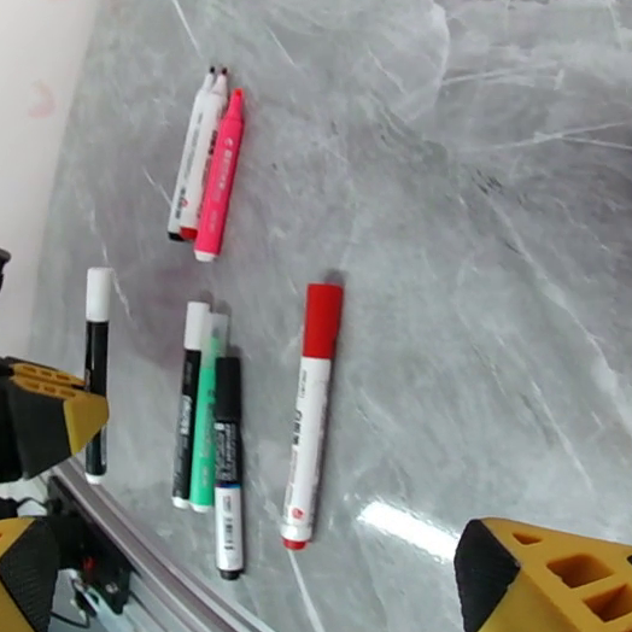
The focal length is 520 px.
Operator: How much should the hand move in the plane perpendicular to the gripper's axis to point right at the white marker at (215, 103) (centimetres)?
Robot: Go 3.0 centimetres to the left and 5.1 centimetres up.
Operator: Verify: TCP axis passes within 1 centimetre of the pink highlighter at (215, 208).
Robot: no
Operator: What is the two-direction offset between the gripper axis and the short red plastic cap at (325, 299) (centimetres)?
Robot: The alignment correction needed for the short red plastic cap at (325, 299) in the end effector's frame is 3.4 centimetres to the right and 3.4 centimetres down.
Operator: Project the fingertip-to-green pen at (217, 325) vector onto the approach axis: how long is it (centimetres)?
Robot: Approx. 22.9 centimetres.
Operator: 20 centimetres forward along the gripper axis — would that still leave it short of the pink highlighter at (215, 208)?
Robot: yes
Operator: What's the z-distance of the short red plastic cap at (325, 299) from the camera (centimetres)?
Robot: Maybe 25.9 centimetres.
